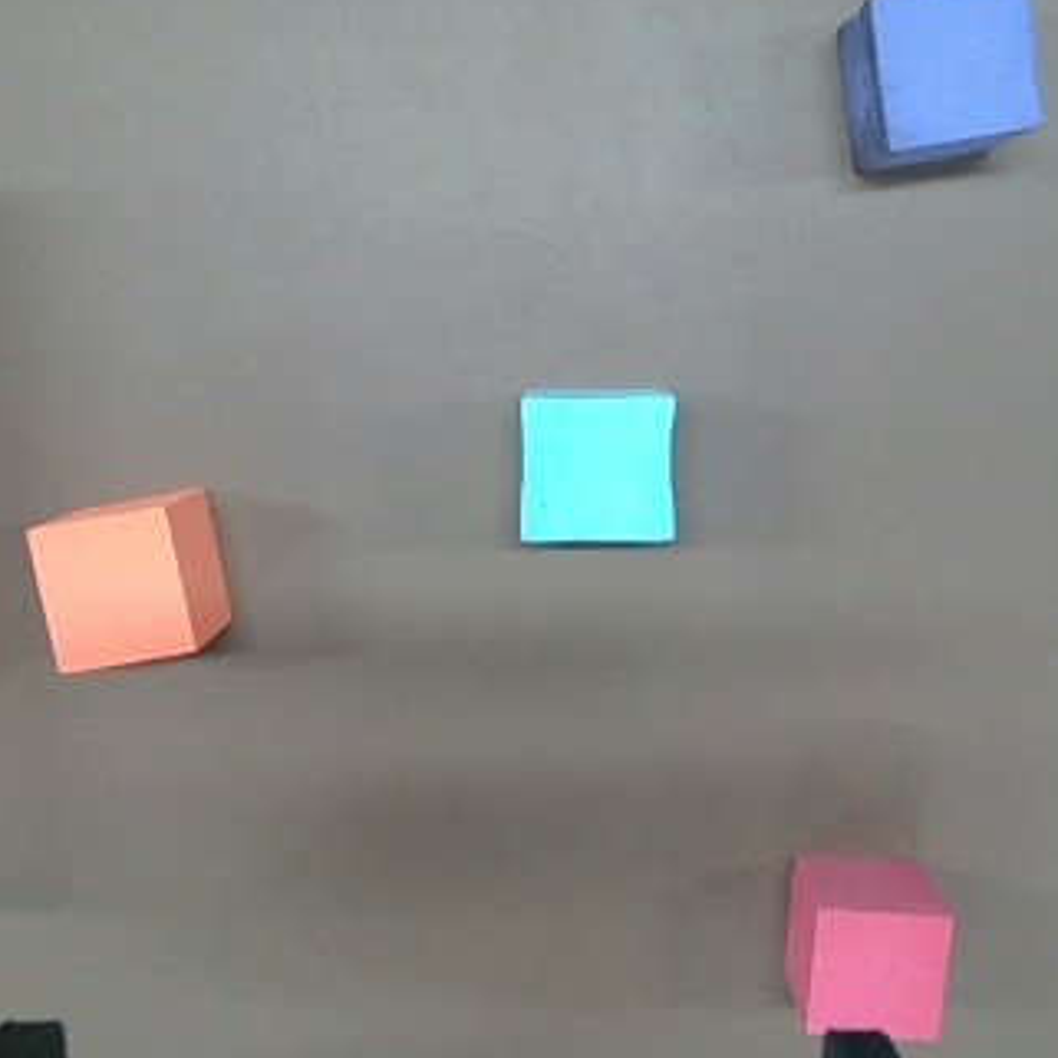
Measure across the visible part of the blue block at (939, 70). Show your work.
Actual size ≈ 7.1 cm
Opposite edges: (846, 89), (1034, 51)
Size in the image = √((1034 − 846)² + (89 − 51)²) = 192 px
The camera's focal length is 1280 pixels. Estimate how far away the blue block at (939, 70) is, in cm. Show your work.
Distance = focal length × actual size ÷ size in the image = 1280 × 7.1 ÷ 192 = 47.3 cm
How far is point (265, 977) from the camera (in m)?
0.615
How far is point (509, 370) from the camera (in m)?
0.560
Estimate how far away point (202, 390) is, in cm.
56.5
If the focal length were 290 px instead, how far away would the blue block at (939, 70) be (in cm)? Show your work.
Distance = focal length × actual size ÷ size in the image = 290 × 7.1 ÷ 192 = 10.7 cm
